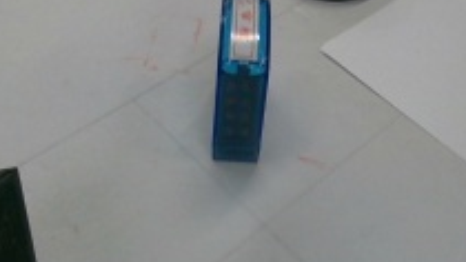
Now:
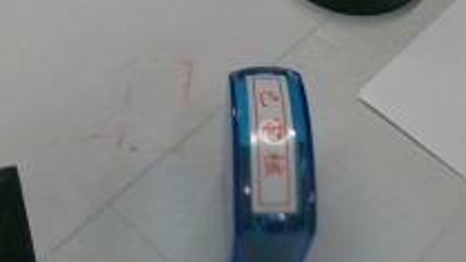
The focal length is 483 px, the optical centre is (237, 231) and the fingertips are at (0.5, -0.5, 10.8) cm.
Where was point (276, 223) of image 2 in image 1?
[243, 66]
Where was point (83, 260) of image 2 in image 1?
[112, 131]
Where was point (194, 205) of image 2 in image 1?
[194, 105]
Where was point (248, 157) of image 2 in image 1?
[229, 41]
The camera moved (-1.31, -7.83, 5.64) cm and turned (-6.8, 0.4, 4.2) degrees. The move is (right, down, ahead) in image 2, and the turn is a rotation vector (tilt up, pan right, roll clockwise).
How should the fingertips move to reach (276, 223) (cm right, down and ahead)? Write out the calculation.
Same point in image 1: (243, 66)
Lens distortion: small
Without the rotation = (243, 66) rotated by (6.8, -0.4, -4.2) degrees = (225, -1)
Shift in y = -1 - 223 = -224 px
Pixels from centre = -1 - 231 = -232 px
Depth = (focal length * move down - pixels from centre * move ahead) / shift = (483 * (-7.83) - (-232) * 5.64) / (-224) = (-3781.89 - (-1308.48)) / (-224) = -2473.41 / (-224) = 11.0 cm
Right of the camera = (x - centre x) * depth / focal length = (276 - 237) * 11.0 / 483 = 0.9 cm
Down from the camera = (y - centre y) * depth / focal length = (223 - 231) * 11.0 / 483 = -0.2 cm
Offset = (right, down, depth) - fingertips = (0.9, -0.2, 11.0) - (0.5, -0.5, 10.8) = (0.4, 0.3, 0.2) cm
Would the fingertips close on that exact spot? yes
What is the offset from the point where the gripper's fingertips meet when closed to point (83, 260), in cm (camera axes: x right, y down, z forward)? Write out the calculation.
Same point in image 1: (112, 131)
Lens distortion: small
Without the rotation = (112, 131) rotated by (6.8, -0.4, -4.2) degrees = (95, 79)
Shift in y = 79 - 260 = -181 px
Pixels from centre = 79 - 231 = -152 px
Depth = (focal length * move down - pixels from centre * move ahead) / shift = (483 * (-7.83) - (-152) * 5.64) / (-181) = (-3781.89 - (-857.28)) / (-181) = -2924.61 / (-181) = 16.2 cm
Right of the camera = (x - centre x) * depth / focal length = (83 - 237) * 16.2 / 483 = -5.2 cm
Down from the camera = (y - centre y) * depth / focal length = (260 - 231) * 16.2 / 483 = 1.0 cm
Offset = (right, down, depth) - fingertips = (-5.2, 1.0, 16.2) - (0.5, -0.5, 10.8) = (-5.7, 1.5, 5.4) cm
Would the fingertips close on that exact spot? no
